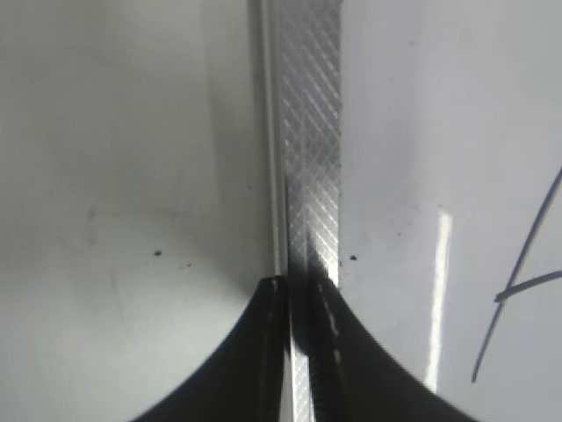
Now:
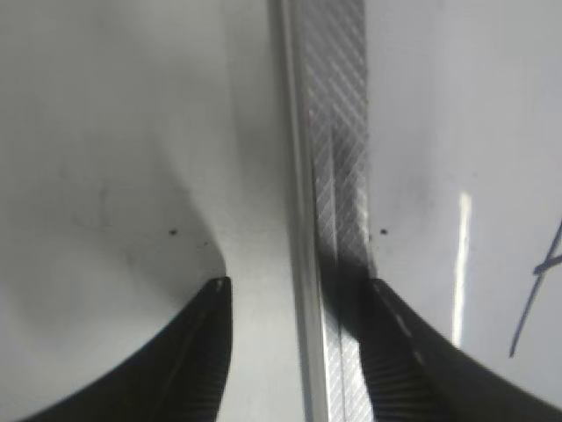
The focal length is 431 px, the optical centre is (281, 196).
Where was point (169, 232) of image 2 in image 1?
[153, 254]
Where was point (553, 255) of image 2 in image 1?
[514, 283]
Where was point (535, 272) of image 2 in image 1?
[496, 300]
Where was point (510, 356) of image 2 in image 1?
[472, 381]
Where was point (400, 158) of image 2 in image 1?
[371, 191]
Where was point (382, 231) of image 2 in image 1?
[352, 257]
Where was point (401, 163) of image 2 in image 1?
[372, 195]
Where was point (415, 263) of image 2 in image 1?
[384, 288]
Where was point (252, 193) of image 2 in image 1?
[232, 219]
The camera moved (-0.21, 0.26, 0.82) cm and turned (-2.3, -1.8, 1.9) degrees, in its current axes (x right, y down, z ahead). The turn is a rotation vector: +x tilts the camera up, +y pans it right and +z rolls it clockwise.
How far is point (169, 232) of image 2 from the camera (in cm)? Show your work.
Same point in image 1: (153, 254)
Lens distortion: small
Corrected for the turn = (153, 254) rotated by (2.3, 1.8, -1.9) degrees = (170, 240)
Shift in y = 240 - 232 = 8 px, too small to triangulate
Estimated depth: about 11.1 cm
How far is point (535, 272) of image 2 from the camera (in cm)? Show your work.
Same point in image 1: (496, 300)
Lens distortion: small
Corrected for the turn = (496, 300) rotated by (2.3, 1.8, -1.9) degrees = (514, 276)
Shift in x = 514 - 535 = -21 px
Pixels from centre = 514 - 281 = 233 px
Depth = (focal length * move right - pixels from centre * move ahead) / shift = (431 * (-0.21) - 233 * 0.82) / (-21) = (-90.51 - 191.06) / (-21) = -281.57 / (-21) = 13.4 cm
